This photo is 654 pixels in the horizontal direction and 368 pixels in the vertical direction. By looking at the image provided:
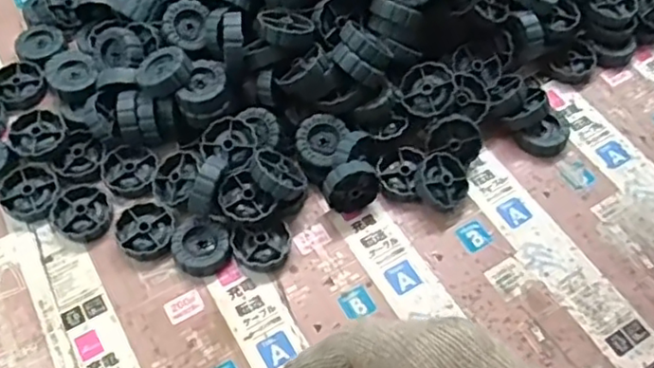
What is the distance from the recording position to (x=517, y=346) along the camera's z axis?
394 mm

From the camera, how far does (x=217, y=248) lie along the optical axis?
0.41 meters

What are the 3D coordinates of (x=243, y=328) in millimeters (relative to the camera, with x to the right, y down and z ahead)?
(-53, 92, 395)

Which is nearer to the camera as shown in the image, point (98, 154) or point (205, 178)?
point (205, 178)

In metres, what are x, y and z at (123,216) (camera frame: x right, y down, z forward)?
(-0.139, 0.022, 0.424)

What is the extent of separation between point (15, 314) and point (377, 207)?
0.820ft

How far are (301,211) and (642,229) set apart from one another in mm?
236

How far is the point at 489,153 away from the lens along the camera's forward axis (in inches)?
18.34

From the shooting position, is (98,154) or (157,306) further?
(98,154)

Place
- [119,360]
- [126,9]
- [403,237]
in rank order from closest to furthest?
[119,360]
[403,237]
[126,9]

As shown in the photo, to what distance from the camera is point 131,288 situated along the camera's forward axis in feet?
1.33

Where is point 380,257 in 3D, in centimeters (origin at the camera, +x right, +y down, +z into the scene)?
(3.6, 5.0, 42.4)

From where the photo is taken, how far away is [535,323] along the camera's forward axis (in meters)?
0.40

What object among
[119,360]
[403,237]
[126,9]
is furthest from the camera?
[126,9]

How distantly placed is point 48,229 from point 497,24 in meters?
0.36

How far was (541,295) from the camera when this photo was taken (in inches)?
16.17

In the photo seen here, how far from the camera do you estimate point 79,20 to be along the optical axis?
1.700 feet

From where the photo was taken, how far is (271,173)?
0.42 metres

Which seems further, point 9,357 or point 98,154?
point 98,154

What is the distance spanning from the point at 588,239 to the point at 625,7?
19.7 centimetres

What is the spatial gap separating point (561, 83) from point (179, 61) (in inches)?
11.62

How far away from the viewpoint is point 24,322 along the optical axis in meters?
0.40

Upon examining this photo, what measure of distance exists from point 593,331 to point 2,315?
378 millimetres
